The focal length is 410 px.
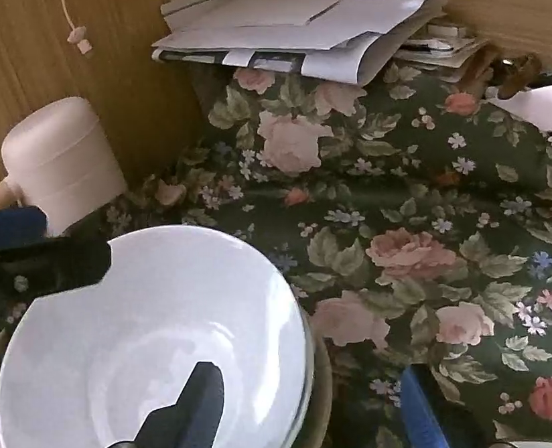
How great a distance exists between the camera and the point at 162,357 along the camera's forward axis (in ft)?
0.649

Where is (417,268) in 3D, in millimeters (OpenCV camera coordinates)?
(93, 28, 262)

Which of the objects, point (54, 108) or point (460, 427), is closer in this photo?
point (460, 427)

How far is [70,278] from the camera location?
12.4cm

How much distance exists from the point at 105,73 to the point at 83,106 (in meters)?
0.076

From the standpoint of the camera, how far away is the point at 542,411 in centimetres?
16.4

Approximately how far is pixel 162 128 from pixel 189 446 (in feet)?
1.162

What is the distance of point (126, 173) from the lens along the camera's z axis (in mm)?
368

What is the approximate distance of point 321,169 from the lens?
1.036ft

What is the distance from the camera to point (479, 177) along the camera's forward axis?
0.265 m

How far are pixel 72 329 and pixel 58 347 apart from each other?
0.012m

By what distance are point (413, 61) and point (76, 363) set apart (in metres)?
0.272

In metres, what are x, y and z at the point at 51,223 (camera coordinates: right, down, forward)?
(-0.169, -0.005, 0.279)

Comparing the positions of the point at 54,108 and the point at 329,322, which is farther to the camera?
the point at 54,108

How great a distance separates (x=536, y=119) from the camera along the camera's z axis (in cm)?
24.8

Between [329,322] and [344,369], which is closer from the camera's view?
[344,369]

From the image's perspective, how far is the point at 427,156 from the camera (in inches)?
10.62

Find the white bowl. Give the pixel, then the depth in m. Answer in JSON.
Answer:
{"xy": [154, 359], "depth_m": 0.198}
